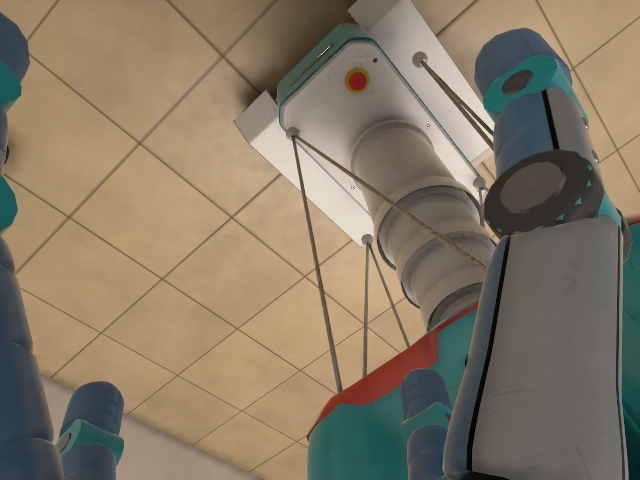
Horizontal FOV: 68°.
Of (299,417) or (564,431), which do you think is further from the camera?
(299,417)

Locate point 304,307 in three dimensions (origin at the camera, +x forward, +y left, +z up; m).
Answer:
(1.513, 0.050, -0.216)

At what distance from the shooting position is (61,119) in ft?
3.637

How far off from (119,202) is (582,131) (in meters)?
1.303

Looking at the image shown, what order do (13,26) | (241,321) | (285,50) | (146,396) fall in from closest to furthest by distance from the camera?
1. (13,26)
2. (285,50)
3. (241,321)
4. (146,396)

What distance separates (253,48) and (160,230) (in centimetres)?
55.2

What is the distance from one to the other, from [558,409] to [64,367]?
5.850 ft

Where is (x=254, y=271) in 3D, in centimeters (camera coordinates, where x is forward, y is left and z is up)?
(141.3, 19.6, -9.4)

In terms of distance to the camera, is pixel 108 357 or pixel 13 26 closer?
pixel 13 26

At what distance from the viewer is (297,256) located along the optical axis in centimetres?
139.8

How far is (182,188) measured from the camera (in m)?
1.238

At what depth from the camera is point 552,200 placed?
2.39 inches

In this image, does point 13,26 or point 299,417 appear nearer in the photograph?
point 13,26

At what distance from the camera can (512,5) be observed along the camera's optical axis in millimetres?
1069

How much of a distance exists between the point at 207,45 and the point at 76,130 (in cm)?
37.9

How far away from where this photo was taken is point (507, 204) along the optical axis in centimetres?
6.5

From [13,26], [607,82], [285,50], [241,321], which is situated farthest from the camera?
[241,321]

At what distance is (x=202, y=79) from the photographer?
1.090 m

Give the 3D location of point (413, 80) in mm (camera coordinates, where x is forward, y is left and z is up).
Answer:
(1010, -200, 341)

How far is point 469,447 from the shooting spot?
0.048m

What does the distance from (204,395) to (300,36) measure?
125.6cm

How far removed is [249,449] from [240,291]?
0.829 m

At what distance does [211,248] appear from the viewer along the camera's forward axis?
135.2cm
